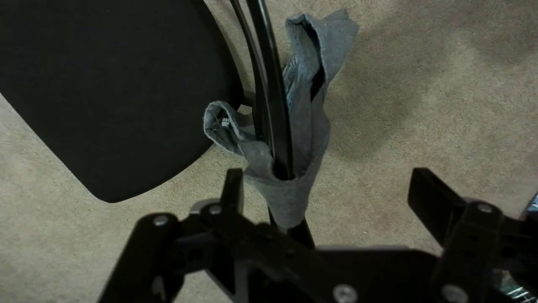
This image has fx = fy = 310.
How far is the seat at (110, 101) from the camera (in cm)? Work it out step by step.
Real size ≈ 46.0 cm
Endpoints: (7, 101), (247, 101)
Size in pixels = 247 − 7 = 240 px
Distance = focal length × real size ÷ size in pixels = 310 × 46.0 ÷ 240 = 59.4 cm
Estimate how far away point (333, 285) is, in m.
0.071
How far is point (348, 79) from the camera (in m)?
1.018
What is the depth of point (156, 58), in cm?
54.8
